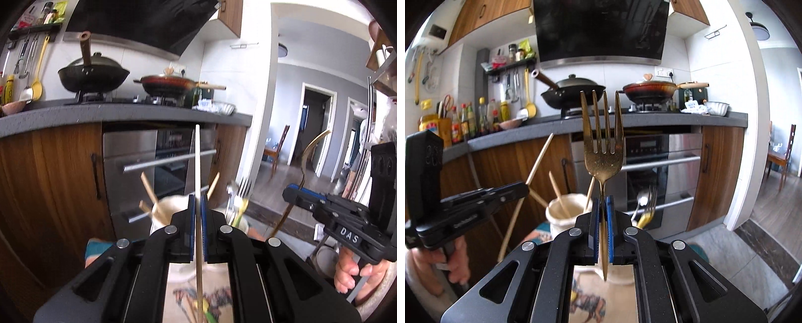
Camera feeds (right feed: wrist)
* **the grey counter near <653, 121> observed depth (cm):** 52.4
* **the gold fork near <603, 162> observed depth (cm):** 13.8
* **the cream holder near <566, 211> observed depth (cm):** 27.0
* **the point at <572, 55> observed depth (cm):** 82.4
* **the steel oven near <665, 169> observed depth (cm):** 62.2
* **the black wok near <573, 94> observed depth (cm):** 64.9
